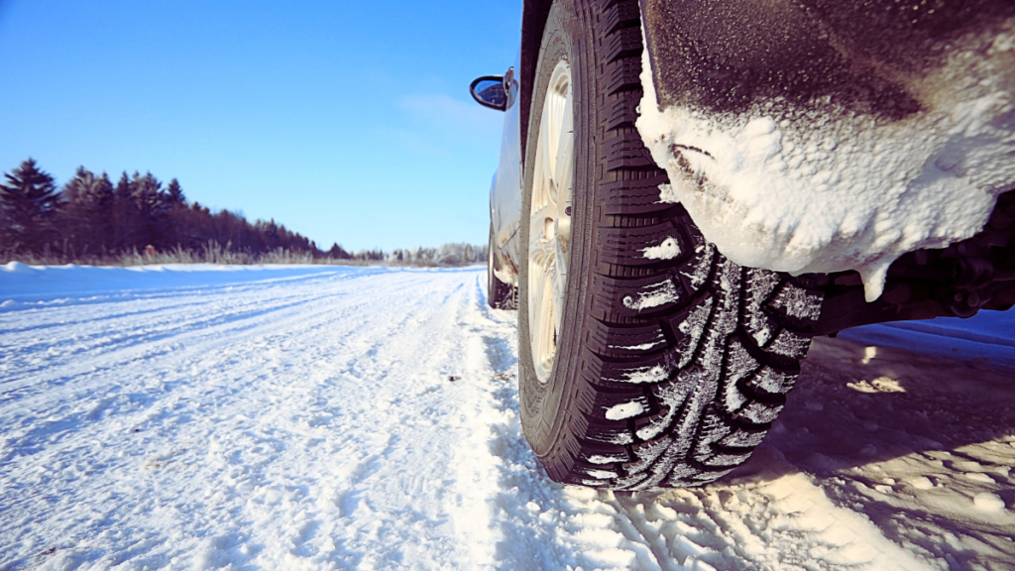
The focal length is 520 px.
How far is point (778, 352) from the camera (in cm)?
51.7
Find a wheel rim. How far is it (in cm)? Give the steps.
Pixel: (552, 219)
Edges: (540, 381), (561, 61)
Size in the image = √((561 − 540)² + (381 − 61)²) = 321 px
True size ≈ 42.0 cm
Depth = focal length × true size ÷ size in the image = 520 × 42.0 ÷ 321 = 68.0 cm
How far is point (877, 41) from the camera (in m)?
0.39
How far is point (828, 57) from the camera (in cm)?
40.4
